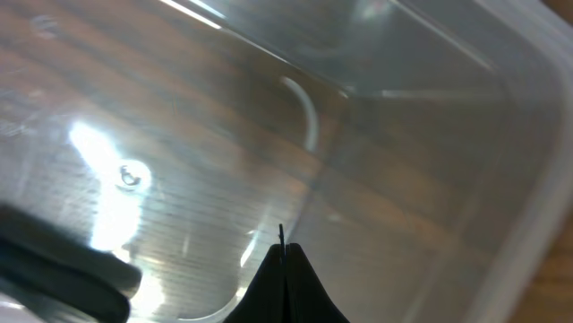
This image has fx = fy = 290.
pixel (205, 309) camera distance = 16.6cm
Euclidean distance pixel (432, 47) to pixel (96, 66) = 17.0cm
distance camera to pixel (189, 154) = 14.4cm
